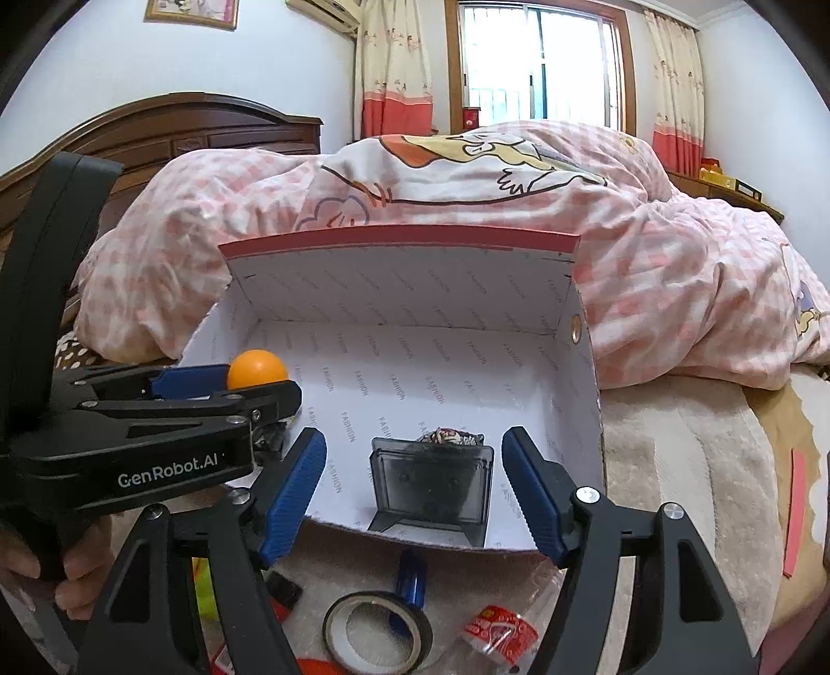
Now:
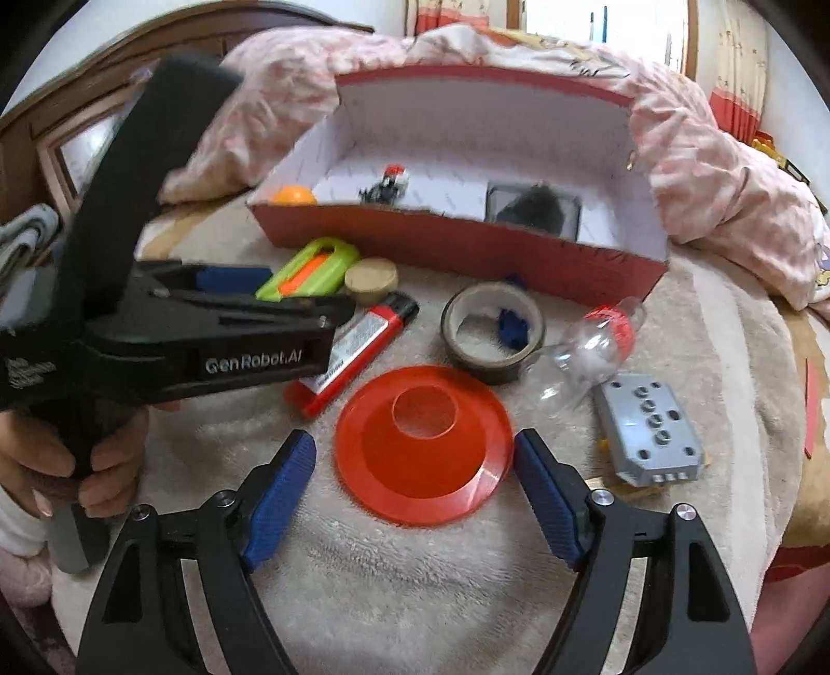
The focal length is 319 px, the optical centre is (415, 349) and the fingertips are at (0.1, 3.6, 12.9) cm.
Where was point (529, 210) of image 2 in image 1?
[427, 475]
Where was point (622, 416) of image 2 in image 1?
out of view
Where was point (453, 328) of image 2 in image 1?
[338, 634]
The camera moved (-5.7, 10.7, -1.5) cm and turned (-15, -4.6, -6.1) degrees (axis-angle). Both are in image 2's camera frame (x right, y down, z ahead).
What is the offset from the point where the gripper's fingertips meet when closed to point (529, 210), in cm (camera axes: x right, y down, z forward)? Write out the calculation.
Same point in image 1: (427, 475)
Lens distortion: too large to triangulate
Depth ≈ 17.6 cm
Right of the camera ≈ 7.1 cm
Down from the camera ≈ -8.6 cm
Offset = (right, down, depth) - fingertips = (7.1, -8.6, 17.6) - (0.1, 3.6, 12.9) = (7.0, -12.2, 4.7) cm
If I closed now, would that point be between the fingertips? no
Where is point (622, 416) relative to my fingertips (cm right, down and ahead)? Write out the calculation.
Same point in image 1: out of view, so can't triangulate
Depth ≈ 11.1 cm
Right of the camera ≈ 8.7 cm
Down from the camera ≈ 2.8 cm
Offset = (right, down, depth) - fingertips = (8.7, 2.8, 11.1) - (0.1, 3.6, 12.9) = (8.6, -0.8, -1.8) cm
If I closed now, would that point be between the fingertips? no
